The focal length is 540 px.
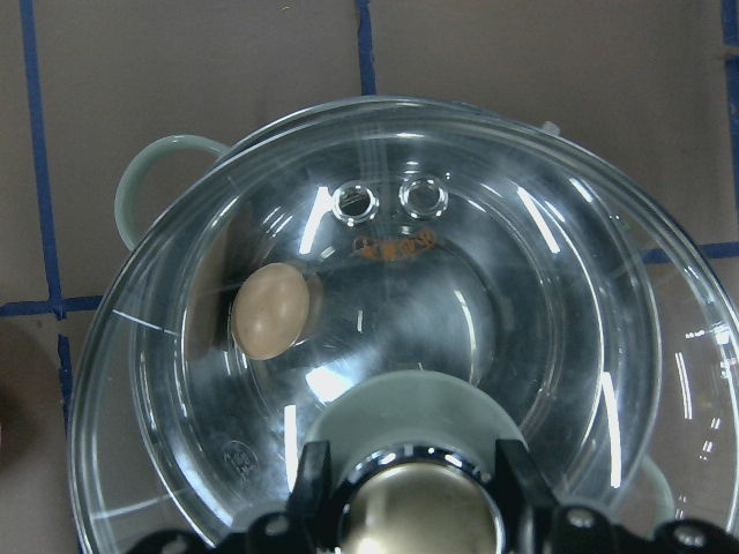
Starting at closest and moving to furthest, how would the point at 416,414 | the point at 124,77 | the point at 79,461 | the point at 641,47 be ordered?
1. the point at 416,414
2. the point at 79,461
3. the point at 641,47
4. the point at 124,77

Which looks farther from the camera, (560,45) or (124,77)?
(124,77)

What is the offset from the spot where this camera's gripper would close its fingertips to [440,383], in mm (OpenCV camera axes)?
(9, -25, 5)

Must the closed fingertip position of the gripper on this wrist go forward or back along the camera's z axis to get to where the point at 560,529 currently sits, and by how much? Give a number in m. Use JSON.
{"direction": "back", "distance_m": 0.053}

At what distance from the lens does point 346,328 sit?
10.73 inches

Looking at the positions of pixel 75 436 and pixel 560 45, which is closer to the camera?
pixel 75 436

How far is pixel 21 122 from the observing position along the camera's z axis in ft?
1.28

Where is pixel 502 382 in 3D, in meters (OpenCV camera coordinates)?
(0.067, 0.054, 0.276)

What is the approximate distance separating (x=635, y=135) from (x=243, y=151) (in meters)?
0.28

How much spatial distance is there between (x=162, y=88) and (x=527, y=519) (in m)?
0.37

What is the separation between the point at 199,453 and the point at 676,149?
345mm

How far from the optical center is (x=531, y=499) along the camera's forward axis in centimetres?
12.0

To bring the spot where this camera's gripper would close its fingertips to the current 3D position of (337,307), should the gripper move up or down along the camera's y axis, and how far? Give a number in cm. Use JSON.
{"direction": "up", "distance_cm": 4.2}

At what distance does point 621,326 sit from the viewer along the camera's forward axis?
23.5cm

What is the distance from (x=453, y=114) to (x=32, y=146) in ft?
1.11

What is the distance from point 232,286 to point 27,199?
243 millimetres

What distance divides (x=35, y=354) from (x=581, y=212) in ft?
1.27

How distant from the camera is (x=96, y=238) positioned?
1.278 feet

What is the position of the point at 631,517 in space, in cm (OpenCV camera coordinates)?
(15.7, 14.6, 32.4)

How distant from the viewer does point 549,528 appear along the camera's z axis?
0.11m

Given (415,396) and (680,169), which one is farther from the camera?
(680,169)

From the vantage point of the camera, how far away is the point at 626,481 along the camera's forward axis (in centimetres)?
23.2

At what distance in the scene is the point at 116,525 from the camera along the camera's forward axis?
0.674ft

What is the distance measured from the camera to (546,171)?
215 mm

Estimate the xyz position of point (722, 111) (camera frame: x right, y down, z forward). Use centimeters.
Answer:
(23.2, -11.0, 35.4)

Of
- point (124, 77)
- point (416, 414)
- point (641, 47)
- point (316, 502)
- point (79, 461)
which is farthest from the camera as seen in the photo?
point (124, 77)

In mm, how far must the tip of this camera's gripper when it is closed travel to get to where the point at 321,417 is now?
31
